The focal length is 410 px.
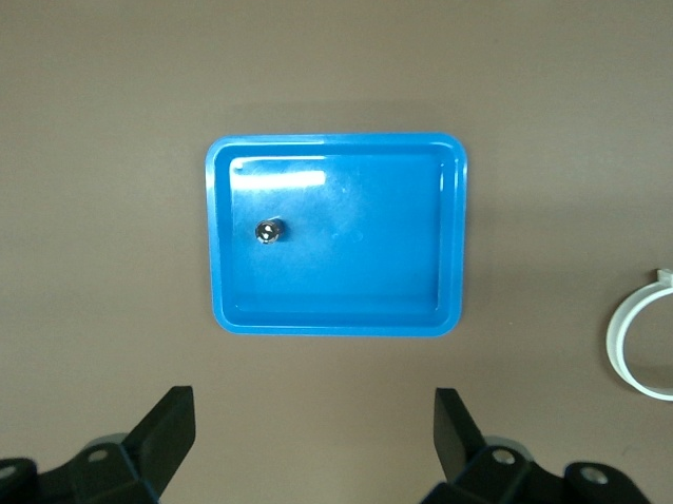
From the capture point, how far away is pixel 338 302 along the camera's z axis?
57.4 centimetres

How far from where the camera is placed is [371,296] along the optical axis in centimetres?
57.0

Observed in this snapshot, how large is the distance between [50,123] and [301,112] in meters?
0.348

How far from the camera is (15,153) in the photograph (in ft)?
1.873

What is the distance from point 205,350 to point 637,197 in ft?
2.070

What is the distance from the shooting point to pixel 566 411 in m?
0.579

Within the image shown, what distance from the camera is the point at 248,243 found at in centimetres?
56.9

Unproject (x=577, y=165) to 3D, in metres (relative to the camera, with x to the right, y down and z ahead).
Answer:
(0.316, -0.114, 0.530)

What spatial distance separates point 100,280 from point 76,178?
0.148 metres

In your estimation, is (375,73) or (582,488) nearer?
(582,488)

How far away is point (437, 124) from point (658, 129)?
0.926 feet

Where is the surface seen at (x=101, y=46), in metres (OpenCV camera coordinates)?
(-0.312, -0.273, 0.544)

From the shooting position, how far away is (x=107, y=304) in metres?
0.595

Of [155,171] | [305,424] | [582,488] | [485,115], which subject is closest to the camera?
[582,488]

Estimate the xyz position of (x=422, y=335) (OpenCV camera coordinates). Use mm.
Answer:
(115, 112, 545)

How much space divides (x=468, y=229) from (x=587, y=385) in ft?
0.933

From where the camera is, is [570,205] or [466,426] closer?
[466,426]

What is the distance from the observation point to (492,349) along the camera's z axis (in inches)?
22.53

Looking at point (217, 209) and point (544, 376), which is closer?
point (217, 209)

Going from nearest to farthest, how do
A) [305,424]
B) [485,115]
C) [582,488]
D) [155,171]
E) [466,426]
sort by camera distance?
[582,488] < [466,426] < [485,115] < [155,171] < [305,424]

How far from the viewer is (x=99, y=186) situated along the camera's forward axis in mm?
571

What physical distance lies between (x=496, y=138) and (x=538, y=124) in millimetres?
56

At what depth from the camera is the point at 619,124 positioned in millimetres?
520
